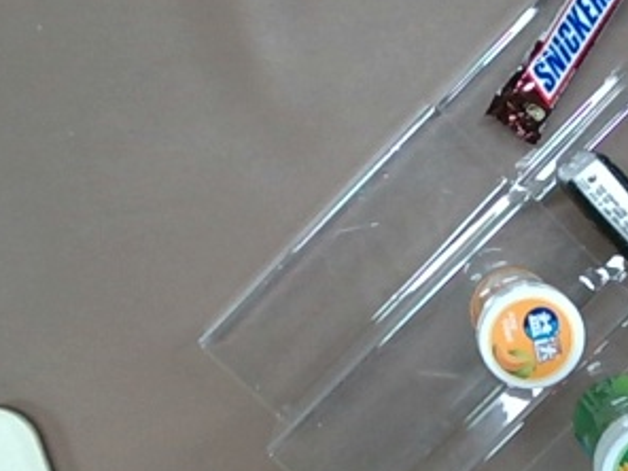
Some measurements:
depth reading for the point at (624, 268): 52.4 centimetres
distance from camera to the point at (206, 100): 57.6 centimetres
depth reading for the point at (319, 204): 57.1 centimetres
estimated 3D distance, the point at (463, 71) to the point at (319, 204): 13.1 centimetres
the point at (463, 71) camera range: 55.3 centimetres
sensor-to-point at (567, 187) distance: 44.4 centimetres
